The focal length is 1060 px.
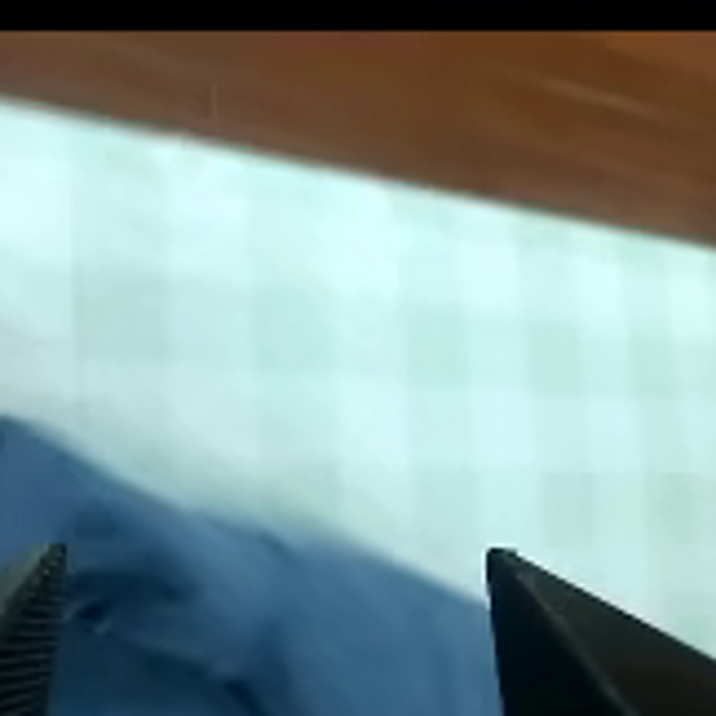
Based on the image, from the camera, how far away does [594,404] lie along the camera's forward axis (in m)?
0.561

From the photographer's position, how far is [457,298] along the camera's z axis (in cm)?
51.3

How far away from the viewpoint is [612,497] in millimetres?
546

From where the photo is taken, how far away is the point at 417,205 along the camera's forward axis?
508 mm

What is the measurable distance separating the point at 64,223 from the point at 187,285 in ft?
0.178

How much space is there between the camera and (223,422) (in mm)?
424

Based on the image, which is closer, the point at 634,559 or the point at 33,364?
the point at 33,364

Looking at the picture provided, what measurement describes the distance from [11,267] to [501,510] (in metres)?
0.251

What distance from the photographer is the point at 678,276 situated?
63.1cm

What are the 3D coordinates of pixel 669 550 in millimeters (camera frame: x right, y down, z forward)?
(162, 101, 560)

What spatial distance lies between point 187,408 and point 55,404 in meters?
0.055

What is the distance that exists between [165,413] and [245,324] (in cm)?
5.4

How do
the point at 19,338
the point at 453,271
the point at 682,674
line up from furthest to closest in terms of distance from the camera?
the point at 453,271
the point at 19,338
the point at 682,674

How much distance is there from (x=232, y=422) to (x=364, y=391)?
0.240 ft

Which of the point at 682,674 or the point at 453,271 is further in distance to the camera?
the point at 453,271

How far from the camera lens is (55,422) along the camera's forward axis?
14.74 inches

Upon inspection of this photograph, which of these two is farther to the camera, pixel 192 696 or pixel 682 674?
pixel 192 696

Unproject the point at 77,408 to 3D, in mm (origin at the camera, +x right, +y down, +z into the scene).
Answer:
(-102, 18, 380)

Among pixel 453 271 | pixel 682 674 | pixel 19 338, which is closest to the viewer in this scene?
pixel 682 674

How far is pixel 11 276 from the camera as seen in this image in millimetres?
377

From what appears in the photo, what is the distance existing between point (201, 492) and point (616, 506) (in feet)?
0.779

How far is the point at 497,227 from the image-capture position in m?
0.538

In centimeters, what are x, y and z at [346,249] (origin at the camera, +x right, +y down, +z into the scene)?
(-0.5, -4.8, 47.6)
